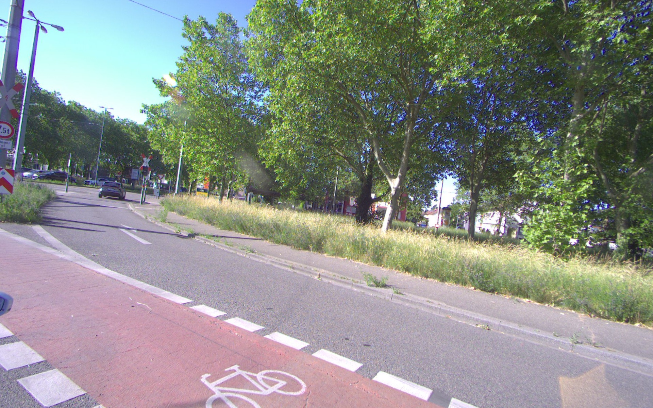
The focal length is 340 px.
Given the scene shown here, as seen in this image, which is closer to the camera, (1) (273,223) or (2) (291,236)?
(2) (291,236)

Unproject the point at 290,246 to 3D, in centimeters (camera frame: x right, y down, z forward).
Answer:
(-136, 116, 1212)

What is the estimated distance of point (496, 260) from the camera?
7919mm

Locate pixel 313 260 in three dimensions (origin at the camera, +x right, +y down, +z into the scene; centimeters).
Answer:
(-44, 135, 986)

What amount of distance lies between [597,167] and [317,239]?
20429mm

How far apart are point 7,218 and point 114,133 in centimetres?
8179

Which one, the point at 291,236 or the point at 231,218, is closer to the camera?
the point at 291,236

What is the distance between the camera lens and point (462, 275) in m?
8.66

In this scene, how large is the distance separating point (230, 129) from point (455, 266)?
79.4ft

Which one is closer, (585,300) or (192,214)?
(585,300)

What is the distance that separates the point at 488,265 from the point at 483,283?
1.63 ft

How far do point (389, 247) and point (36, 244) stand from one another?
927 centimetres

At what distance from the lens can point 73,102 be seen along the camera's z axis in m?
71.8

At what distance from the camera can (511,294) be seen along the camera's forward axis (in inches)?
303

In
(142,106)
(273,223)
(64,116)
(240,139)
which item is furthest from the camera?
(64,116)

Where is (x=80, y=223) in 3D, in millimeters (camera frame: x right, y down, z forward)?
(-9032, 373, 12256)

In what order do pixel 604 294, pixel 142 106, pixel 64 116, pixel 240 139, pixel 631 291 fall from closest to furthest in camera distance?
pixel 631 291
pixel 604 294
pixel 142 106
pixel 240 139
pixel 64 116

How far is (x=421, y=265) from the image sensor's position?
355 inches

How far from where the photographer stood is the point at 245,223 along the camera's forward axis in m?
14.2

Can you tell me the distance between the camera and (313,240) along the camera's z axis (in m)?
12.2

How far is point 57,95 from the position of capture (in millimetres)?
70132

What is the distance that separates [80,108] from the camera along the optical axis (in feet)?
228

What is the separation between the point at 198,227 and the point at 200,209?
13.8 feet
